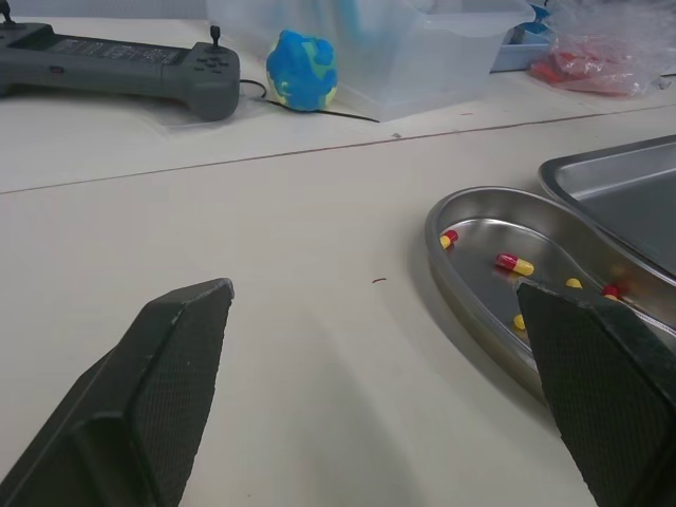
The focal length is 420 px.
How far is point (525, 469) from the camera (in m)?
0.141
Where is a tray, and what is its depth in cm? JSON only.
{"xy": [496, 221], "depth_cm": 26.2}
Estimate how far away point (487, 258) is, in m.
0.239
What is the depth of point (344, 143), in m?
0.326
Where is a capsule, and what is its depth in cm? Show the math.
Location: (505, 261)
Edges: (498, 258), (533, 271)
Apparent size = sqrt((533 - 498)^2 + (271 - 258)^2) = 37 px
Real size ≈ 2.0 cm
Distance from the camera = focal length * real size / apparent size = 420 * 2.0 / 37 = 22.7 cm
